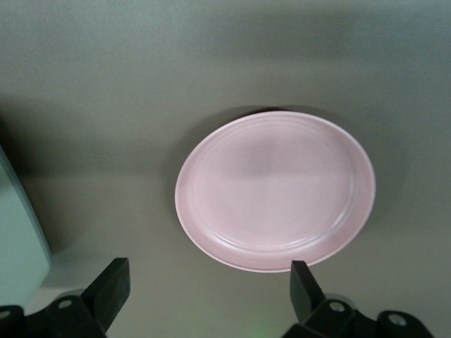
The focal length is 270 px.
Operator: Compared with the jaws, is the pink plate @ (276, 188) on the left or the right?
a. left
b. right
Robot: b.
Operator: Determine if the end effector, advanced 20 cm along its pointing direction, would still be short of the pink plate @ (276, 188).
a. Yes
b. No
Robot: b.
